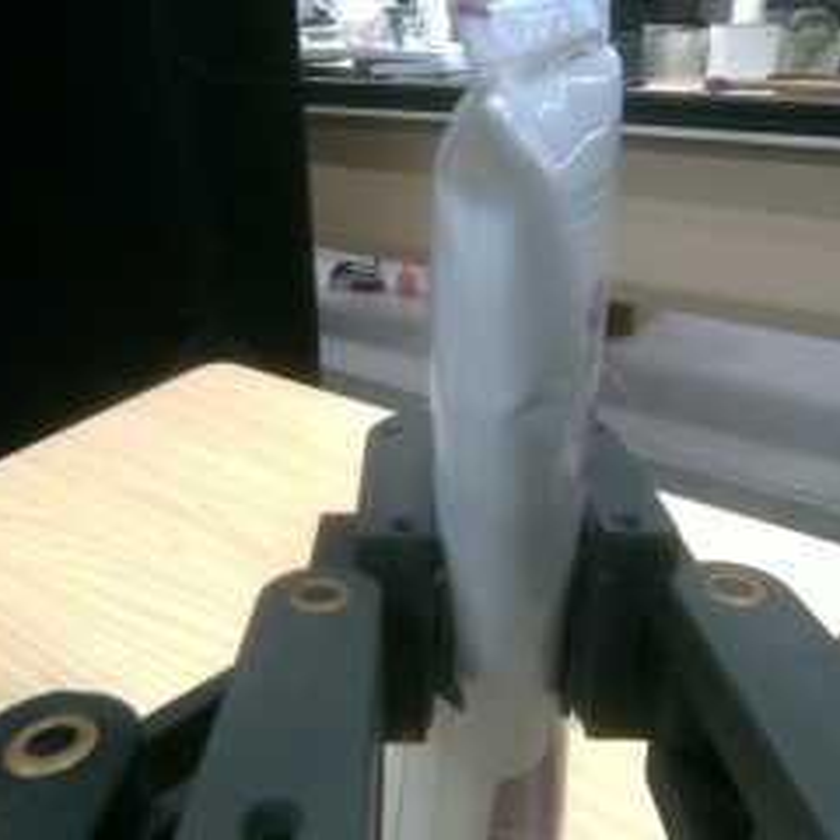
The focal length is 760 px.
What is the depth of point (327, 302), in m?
2.605
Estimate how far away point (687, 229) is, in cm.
150.7
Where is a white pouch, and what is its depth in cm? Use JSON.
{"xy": [526, 155], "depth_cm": 6.0}
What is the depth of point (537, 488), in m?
0.071
